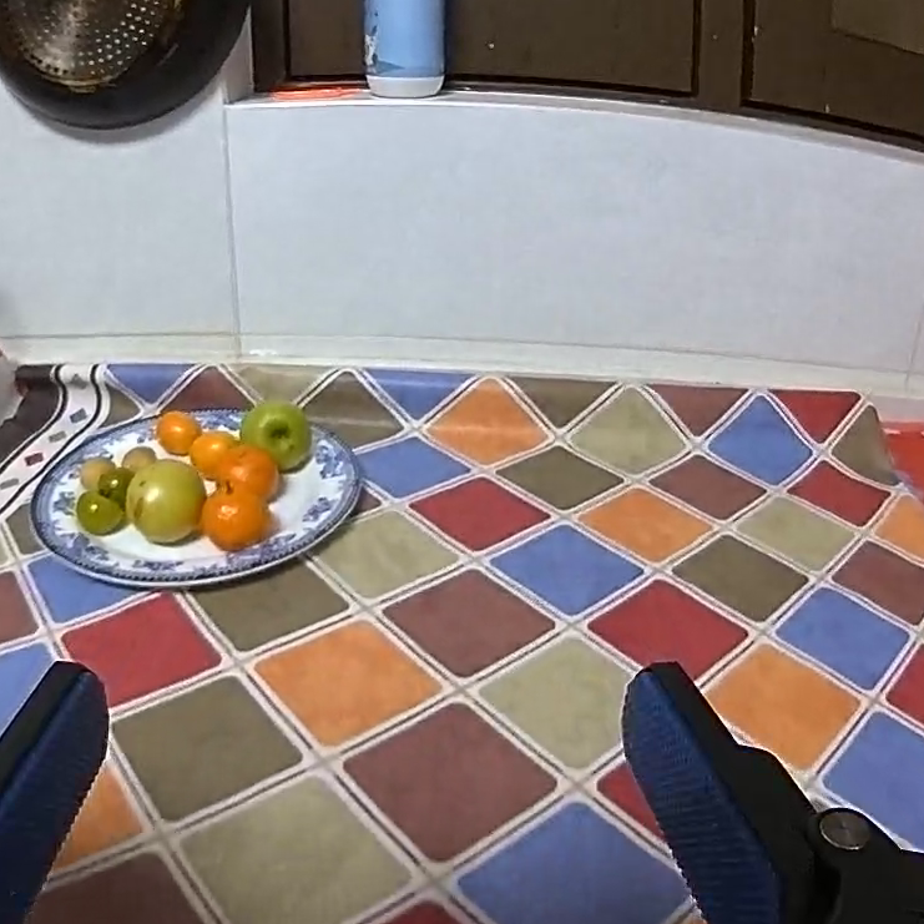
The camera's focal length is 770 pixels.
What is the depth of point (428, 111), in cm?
51.8
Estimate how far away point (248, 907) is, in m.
0.249
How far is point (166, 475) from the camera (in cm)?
44.5
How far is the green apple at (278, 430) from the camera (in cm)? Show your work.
Physical span ≈ 5.1 cm
Opposite edges: (251, 409), (310, 455)
Span in the image = √((310 - 251)² + (455 - 409)²) = 75 px
Depth = focal length × physical span / span in the image = 770 × 5.1 / 75 = 52.4 cm
